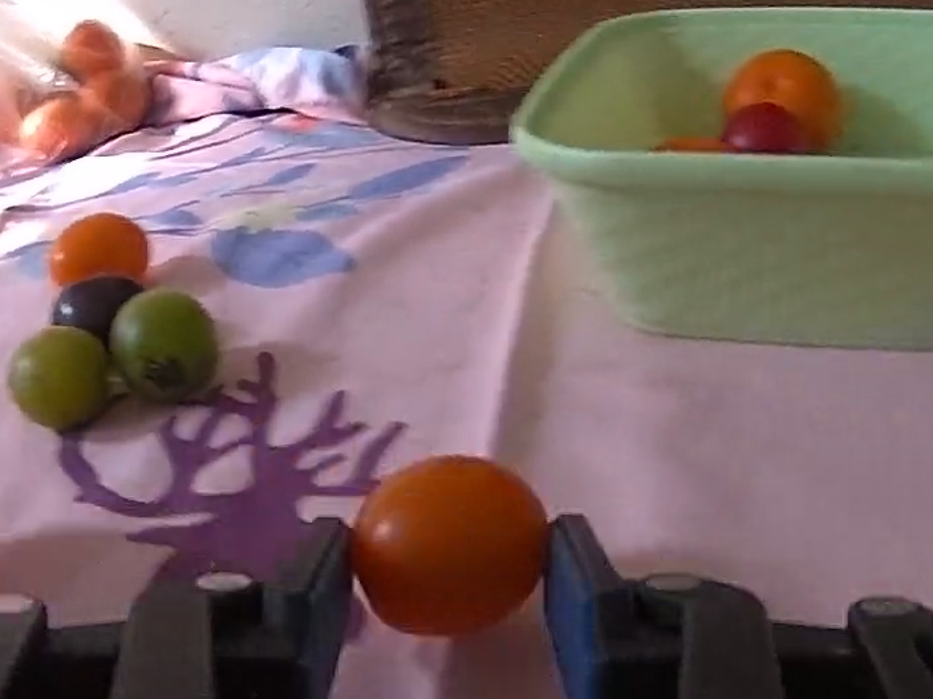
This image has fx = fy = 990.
Question: Determine whether the green tomato at (167, 350) is narrower than 1 centimetre.
Answer: No.

Question: Need depth of the green tomato at (167, 350) from the camera.
Answer: 24.3 centimetres.

